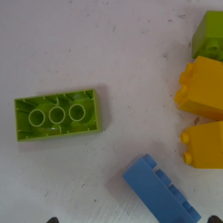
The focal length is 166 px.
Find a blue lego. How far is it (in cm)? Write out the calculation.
Location: (162, 204)
Endpoints: (151, 212), (178, 189)
Size in the image = √((178 - 151)² + (212 - 189)²) = 35 px
Actual size ≈ 2.6 cm
Depth = focal length × actual size / size in the image = 166 × 2.6 / 35 = 12.3 cm
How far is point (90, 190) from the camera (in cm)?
14.8
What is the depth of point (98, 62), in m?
0.154
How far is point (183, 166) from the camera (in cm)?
14.8
